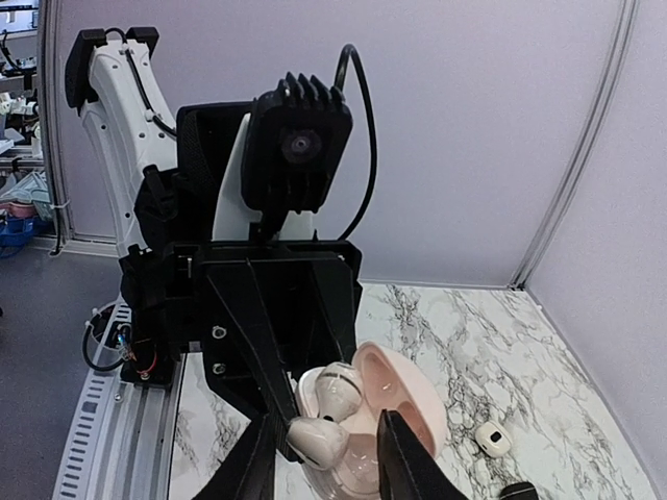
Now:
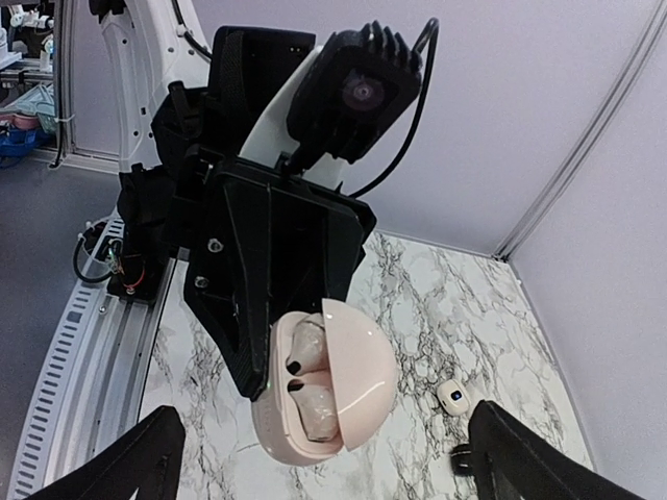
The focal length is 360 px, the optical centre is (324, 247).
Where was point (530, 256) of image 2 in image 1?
[547, 278]
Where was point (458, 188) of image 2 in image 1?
[463, 225]
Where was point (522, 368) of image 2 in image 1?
[558, 394]
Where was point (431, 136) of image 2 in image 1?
[429, 178]
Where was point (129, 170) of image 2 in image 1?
[127, 253]
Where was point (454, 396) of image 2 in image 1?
[494, 437]
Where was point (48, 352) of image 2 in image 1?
[66, 445]
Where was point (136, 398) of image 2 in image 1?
[162, 485]
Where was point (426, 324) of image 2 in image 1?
[454, 369]
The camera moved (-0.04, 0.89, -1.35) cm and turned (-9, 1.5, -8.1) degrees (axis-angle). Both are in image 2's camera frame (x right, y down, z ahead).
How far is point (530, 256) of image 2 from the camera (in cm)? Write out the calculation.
In image 1: (547, 278)
Lens distortion: too large to triangulate
Estimated depth ~ 76.6 cm
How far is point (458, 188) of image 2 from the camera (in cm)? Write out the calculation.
In image 1: (463, 225)
Lens distortion: too large to triangulate
Estimated depth ~ 71.5 cm
